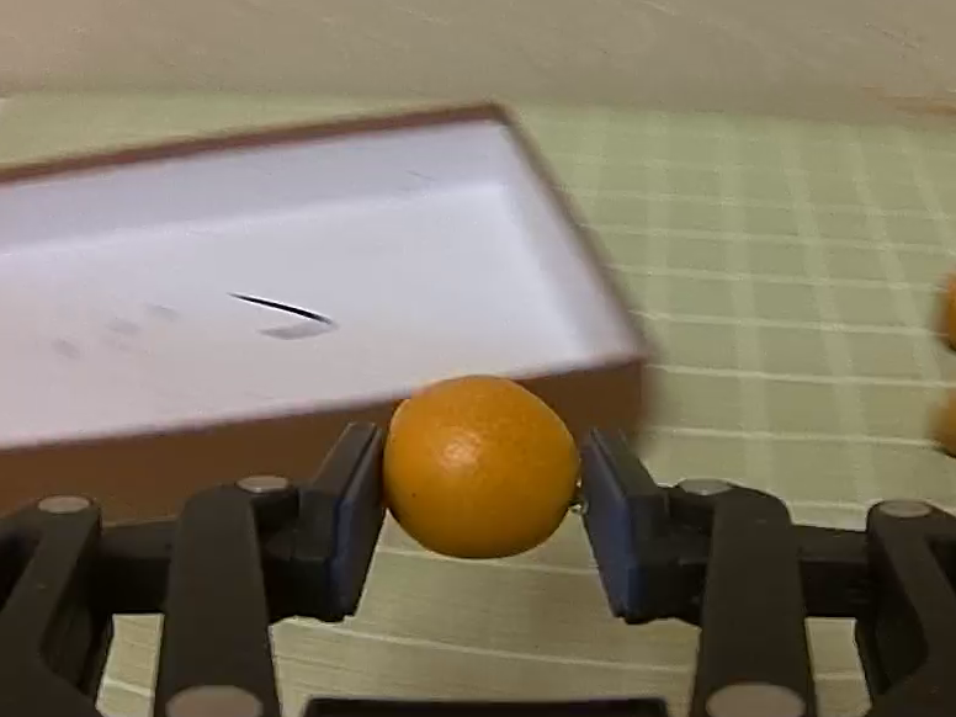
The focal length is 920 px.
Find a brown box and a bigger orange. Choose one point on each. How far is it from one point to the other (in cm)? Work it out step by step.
Brown box: pixel (129, 330), depth ≈ 36.2 cm
Bigger orange: pixel (479, 469), depth ≈ 13.5 cm
Gap in the image plane ≈ 15.0 cm
Depth gap = 36.2 - 13.5 = 22.7 cm
Straight-line distance = √(gap in the image plane² + depth gap²) = √(15.0² + 22.7²) = 27.2 cm
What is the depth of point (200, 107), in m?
0.551
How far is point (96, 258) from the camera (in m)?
0.412
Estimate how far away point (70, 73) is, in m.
0.616
